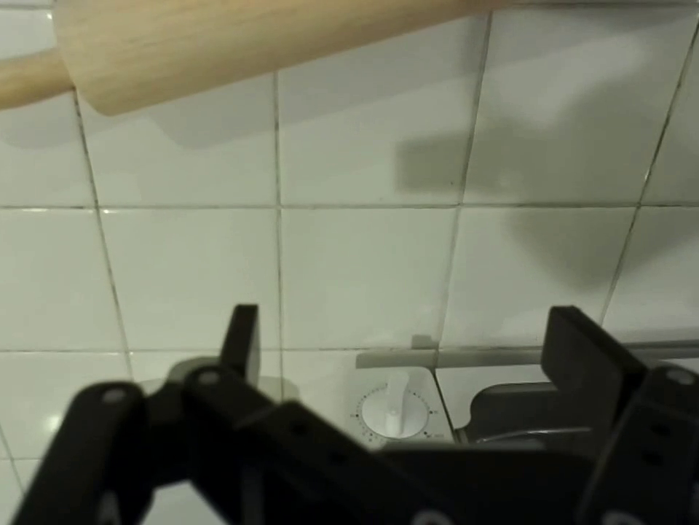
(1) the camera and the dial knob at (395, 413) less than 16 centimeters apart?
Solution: no
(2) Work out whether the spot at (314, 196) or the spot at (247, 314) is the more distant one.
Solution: spot at (314, 196)
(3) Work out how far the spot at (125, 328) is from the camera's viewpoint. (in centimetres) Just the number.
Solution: 36.8
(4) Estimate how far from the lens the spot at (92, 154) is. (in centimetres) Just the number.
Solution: 30.5
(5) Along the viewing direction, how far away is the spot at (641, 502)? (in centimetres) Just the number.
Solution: 7.7
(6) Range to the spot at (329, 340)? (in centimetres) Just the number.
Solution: 38.6
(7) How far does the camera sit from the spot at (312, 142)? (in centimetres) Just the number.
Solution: 31.3
